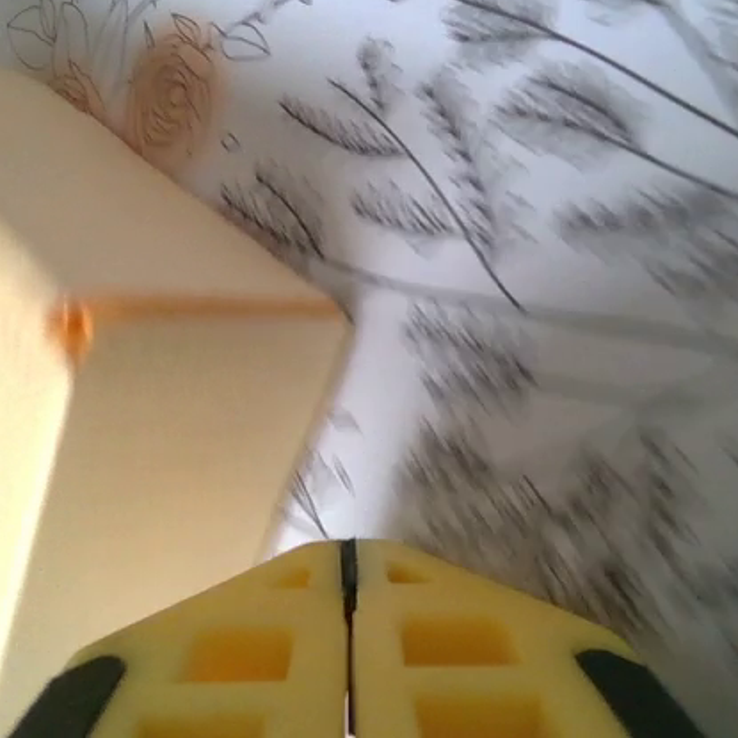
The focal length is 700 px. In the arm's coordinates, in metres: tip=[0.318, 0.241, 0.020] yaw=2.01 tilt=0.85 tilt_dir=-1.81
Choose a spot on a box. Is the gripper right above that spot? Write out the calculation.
Box: at (32, 418)
Where the gripper would land: (376, 564)
Gap right in the picture ~ -0.012 m
Gap up in the picture ~ 0.023 m
Picture right, in the arm's axes = (cos(yaw), sin(yaw)) = (cos(2.01), sin(2.01)) = (-0.425, 0.905)
Picture up, in the arm's axes = (-sin(yaw), cos(yaw)) = (-0.905, -0.425)
Move = gap right * picture right + gap up * picture up = -0.012 * (-0.425, 0.905) + 0.023 * (-0.905, -0.425) = (-0.016, -0.021) m
New position = tip + move = (0.318, 0.241) + (-0.016, -0.021) = (0.302, 0.220) m
Length of the move = sqrt((-0.016)**2 + (-0.021)**2) = 0.026 m
Lined up (within 0.02 m)? 0.026 >= 0.02, so no
